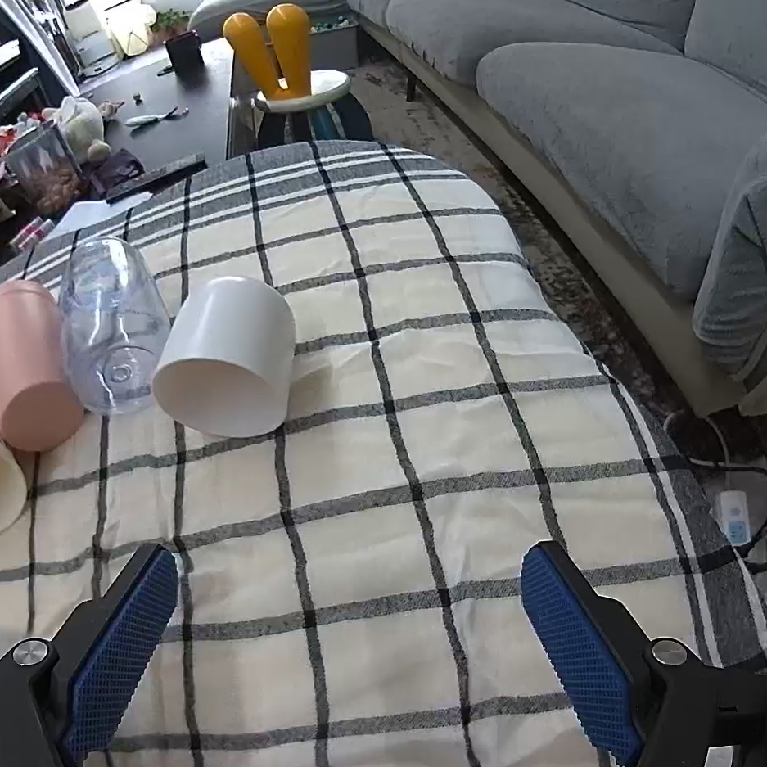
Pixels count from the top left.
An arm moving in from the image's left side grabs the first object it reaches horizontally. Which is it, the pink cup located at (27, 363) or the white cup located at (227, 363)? the pink cup
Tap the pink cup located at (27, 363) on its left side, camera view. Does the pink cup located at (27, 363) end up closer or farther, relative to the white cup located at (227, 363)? closer
